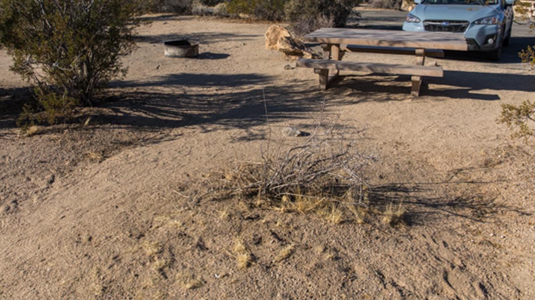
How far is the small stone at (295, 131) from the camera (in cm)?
557.0
